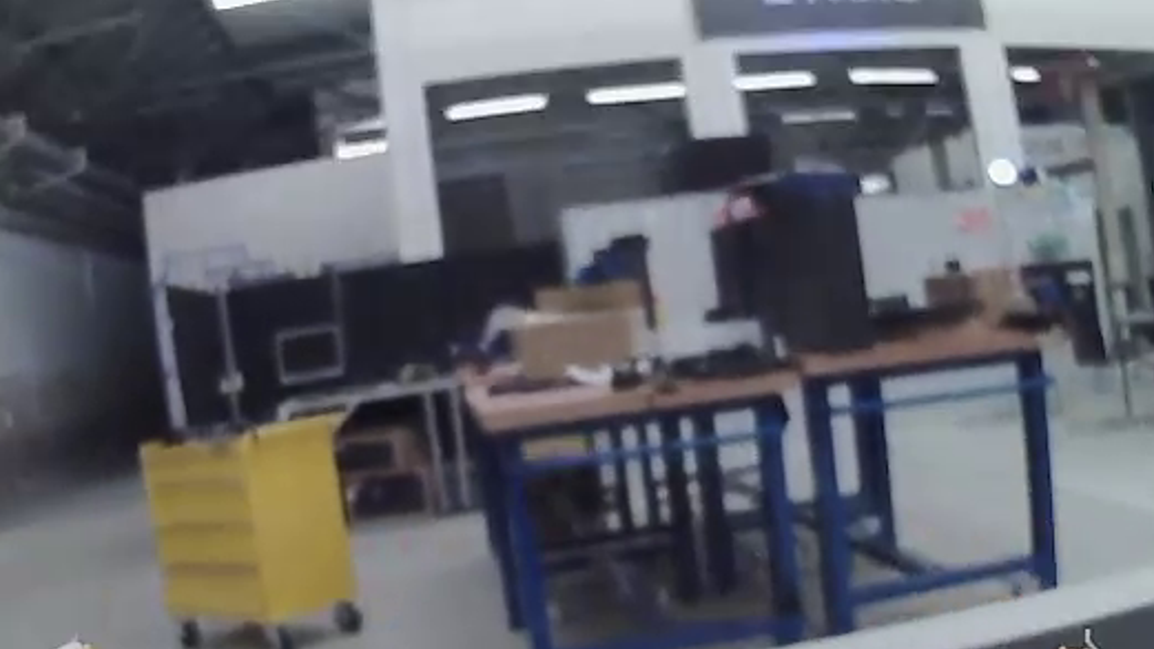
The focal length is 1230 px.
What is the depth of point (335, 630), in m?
4.797
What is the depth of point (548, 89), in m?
7.629
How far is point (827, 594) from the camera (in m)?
3.396
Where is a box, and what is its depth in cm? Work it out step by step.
Position in the image: (588, 340)
Edges: (514, 351), (639, 337)
Span in pixels = sqrt((639 - 514)**2 + (351 - 337)**2) = 126 px
Physical span ~ 42.1 cm
Distance from the camera = focal length * physical span / span in pixels = 1230 * 42.1 / 126 = 411.0 cm
